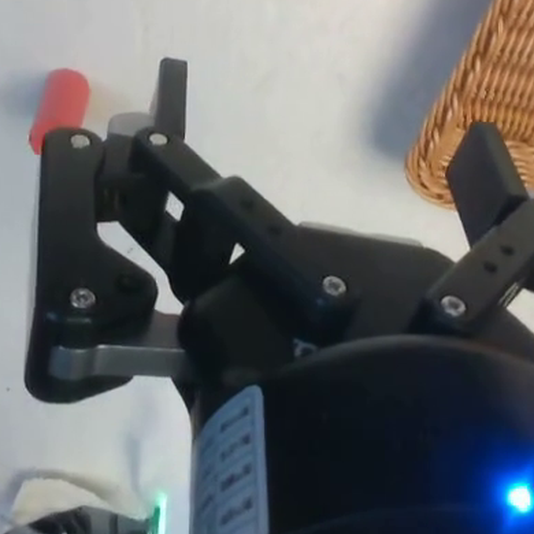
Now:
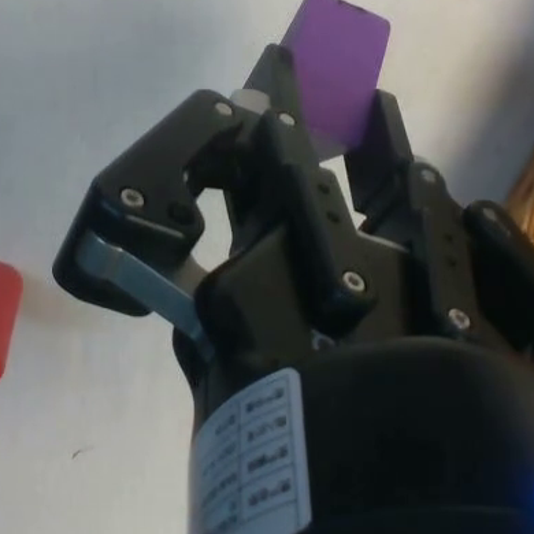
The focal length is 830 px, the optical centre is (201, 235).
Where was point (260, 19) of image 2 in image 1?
out of view
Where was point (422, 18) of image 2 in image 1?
out of view
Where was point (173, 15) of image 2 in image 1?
out of view
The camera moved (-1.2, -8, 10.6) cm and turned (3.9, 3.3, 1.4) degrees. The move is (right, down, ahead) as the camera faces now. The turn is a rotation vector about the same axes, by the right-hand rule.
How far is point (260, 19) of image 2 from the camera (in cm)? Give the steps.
Match in image 1: out of view, so can't triangulate
Depth ≈ 34.7 cm
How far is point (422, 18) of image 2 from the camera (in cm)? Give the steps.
Match in image 1: out of view, so can't triangulate
Depth ≈ 35.0 cm
